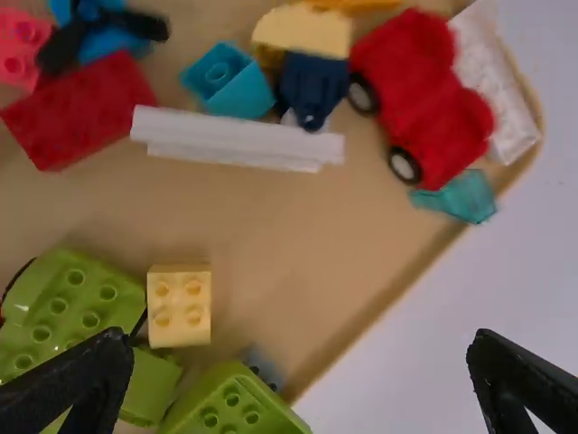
The translation of the teal curved block at column 228, row 81 that puts it where the white block at column 482, row 68 is, in camera coordinates, is 149 millimeters to the right, 25 millimeters up and 40 millimeters forward.
From the camera's view, the hand is located, with respect to the red car, on the left.
best vertical move in the frame to get closer to the red car: up
